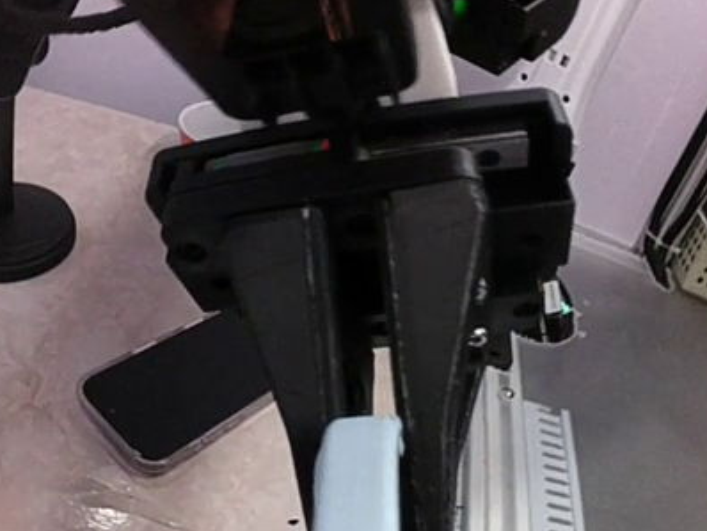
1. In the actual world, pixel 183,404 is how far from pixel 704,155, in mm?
About 608 mm.
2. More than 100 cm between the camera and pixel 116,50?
Nope.
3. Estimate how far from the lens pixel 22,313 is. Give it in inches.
Approximately 14.6 in.
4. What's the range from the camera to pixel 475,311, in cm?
About 12.1 cm from the camera.
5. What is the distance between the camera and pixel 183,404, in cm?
About 34.2 cm.
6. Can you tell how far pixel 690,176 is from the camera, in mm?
Looks like 647 mm.
